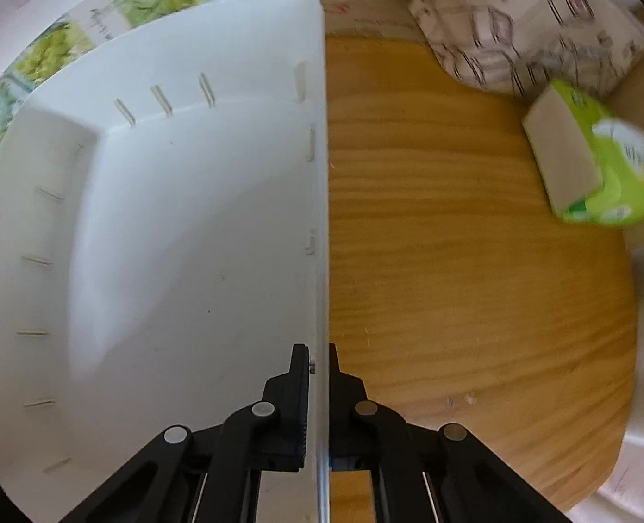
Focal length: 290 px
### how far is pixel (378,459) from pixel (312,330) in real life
8.3 cm

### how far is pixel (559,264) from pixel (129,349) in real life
28.0 cm

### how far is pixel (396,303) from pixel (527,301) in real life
9.0 cm

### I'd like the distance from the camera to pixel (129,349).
13.1 cm

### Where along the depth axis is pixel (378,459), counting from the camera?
5.9 cm

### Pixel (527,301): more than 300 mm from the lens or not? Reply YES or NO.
NO

